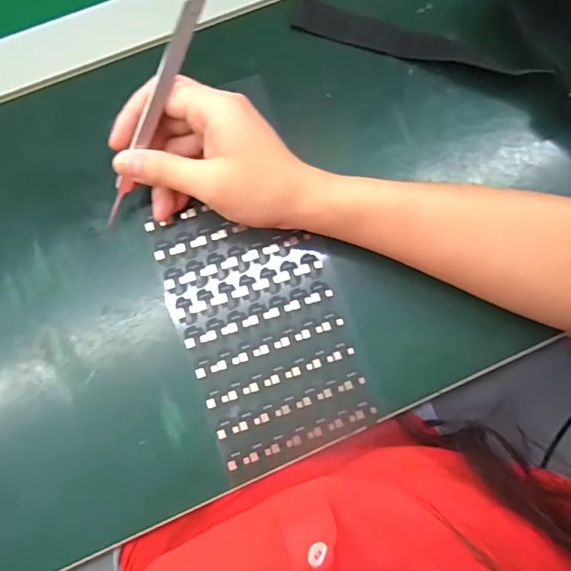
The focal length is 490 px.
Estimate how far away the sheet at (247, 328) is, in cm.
33.0
